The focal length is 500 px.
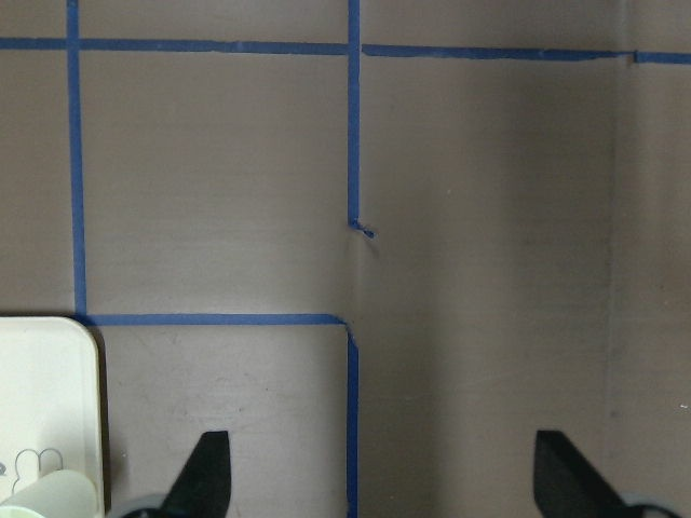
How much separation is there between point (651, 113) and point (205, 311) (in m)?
0.442

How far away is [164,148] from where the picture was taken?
0.437 meters

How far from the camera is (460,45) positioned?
1.456ft

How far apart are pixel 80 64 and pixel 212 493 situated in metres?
0.428

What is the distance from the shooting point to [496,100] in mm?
448

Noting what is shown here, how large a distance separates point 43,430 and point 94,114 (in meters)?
0.283

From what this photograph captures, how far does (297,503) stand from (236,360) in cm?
14.4

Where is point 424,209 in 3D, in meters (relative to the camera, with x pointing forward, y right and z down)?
(0.451, 0.069, -0.046)

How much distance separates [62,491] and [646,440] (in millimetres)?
522

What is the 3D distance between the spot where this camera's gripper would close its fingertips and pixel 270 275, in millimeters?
303

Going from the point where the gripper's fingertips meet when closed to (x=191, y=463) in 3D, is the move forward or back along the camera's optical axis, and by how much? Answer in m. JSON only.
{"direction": "back", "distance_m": 0.036}

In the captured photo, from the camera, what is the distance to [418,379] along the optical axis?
0.460m

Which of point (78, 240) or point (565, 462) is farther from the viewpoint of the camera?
point (78, 240)

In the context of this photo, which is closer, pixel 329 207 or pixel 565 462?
pixel 565 462

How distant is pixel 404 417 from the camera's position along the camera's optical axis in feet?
1.514

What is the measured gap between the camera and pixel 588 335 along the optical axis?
46.5cm

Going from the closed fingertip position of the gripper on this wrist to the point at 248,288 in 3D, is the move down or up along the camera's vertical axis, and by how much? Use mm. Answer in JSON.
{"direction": "up", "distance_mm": 33}

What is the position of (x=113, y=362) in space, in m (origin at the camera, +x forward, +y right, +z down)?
(0.447, -0.209, 0.090)

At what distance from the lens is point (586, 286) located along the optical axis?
1.517 ft

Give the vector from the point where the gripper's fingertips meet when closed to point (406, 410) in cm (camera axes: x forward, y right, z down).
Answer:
(30.1, 4.1, 8.0)

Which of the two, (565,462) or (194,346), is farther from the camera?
(194,346)

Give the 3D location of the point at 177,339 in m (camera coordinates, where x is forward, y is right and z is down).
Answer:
(0.448, -0.153, 0.070)

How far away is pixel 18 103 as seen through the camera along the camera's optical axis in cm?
42.9

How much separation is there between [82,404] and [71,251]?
0.446 feet

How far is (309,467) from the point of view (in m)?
0.460
